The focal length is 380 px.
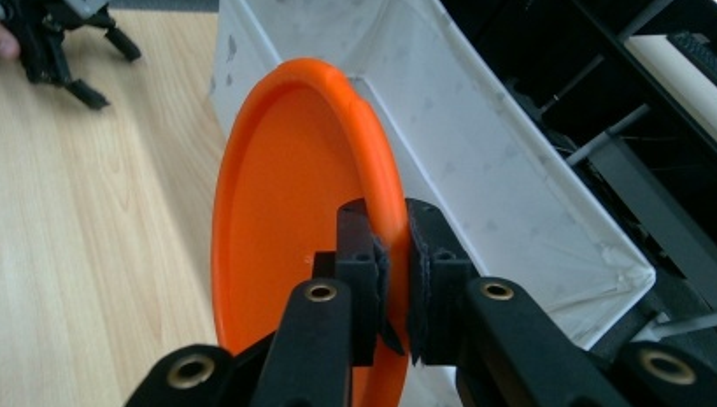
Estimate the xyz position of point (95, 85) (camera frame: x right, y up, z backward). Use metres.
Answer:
(-0.323, 0.146, -0.462)

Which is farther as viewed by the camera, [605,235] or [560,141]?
[560,141]

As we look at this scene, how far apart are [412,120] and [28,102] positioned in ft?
1.58

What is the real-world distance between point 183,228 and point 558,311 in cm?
44.3

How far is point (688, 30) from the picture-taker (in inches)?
50.58

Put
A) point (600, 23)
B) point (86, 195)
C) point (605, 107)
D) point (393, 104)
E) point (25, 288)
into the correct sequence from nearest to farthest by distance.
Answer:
point (25, 288) < point (86, 195) < point (393, 104) < point (600, 23) < point (605, 107)

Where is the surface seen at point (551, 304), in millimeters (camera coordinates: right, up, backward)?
(238, -125, -471)

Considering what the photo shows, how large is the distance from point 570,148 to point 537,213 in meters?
1.68

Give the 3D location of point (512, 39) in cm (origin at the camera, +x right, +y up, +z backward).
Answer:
(67.4, 71.6, -166.0)

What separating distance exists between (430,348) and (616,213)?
75.31 inches

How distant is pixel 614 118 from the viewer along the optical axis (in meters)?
1.76

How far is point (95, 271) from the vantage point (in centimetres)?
36.1

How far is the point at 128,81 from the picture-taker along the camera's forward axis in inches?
18.93

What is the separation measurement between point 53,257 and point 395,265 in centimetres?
39.8

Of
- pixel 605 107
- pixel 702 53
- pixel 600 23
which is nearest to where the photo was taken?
pixel 600 23

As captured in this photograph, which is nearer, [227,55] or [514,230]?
[227,55]

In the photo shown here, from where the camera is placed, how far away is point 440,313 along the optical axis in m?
0.08

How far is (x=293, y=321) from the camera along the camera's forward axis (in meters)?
0.06

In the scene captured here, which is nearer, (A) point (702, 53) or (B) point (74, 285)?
(B) point (74, 285)

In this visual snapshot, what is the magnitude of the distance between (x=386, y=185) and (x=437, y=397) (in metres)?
0.21

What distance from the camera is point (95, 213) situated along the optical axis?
0.39m

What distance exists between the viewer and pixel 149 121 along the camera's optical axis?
463 mm

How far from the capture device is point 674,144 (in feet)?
5.02
